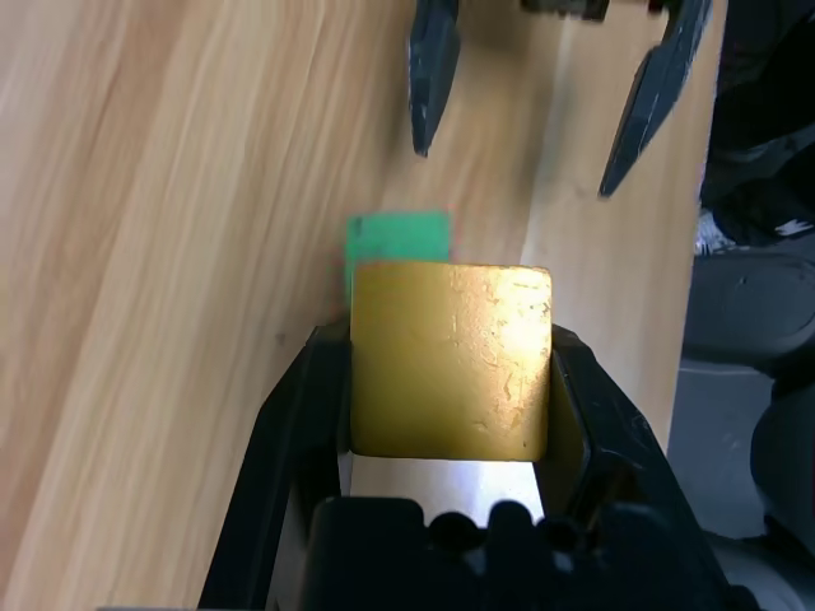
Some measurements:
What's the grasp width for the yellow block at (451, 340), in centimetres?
My estimate is 3.9 centimetres.
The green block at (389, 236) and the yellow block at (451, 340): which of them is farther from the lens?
The green block is the farther one.
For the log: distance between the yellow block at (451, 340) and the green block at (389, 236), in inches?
Roughly 3.9 inches.
